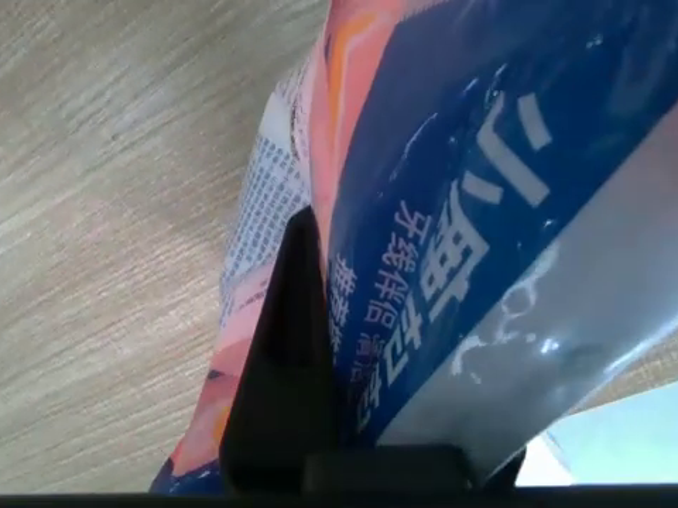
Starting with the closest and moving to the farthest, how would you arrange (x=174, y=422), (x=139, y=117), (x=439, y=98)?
(x=439, y=98) → (x=139, y=117) → (x=174, y=422)

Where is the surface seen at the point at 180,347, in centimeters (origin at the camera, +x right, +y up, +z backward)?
(-7.9, -4.7, -22.3)

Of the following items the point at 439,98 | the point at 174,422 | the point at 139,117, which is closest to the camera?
the point at 439,98

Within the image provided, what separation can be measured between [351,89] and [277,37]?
110mm

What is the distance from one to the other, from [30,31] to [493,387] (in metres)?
0.222

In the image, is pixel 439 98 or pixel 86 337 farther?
pixel 86 337

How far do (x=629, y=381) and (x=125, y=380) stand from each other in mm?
240

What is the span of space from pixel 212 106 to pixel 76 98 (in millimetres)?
61

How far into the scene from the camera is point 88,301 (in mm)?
219

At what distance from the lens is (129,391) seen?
9.20 inches

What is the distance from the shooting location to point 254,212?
0.150 meters

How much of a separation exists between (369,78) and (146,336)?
0.623ft

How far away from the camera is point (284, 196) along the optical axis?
13.4cm

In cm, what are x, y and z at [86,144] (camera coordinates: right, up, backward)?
(-11.2, 4.9, -19.4)

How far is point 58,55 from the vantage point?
0.184 meters

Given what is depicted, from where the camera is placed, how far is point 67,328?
0.225 metres

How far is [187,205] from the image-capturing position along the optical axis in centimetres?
20.0

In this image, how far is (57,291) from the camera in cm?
21.9

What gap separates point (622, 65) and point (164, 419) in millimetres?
250

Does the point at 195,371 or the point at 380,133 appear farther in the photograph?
the point at 195,371

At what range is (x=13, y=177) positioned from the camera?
202 mm

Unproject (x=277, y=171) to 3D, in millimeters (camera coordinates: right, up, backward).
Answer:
(-19, 25, -140)
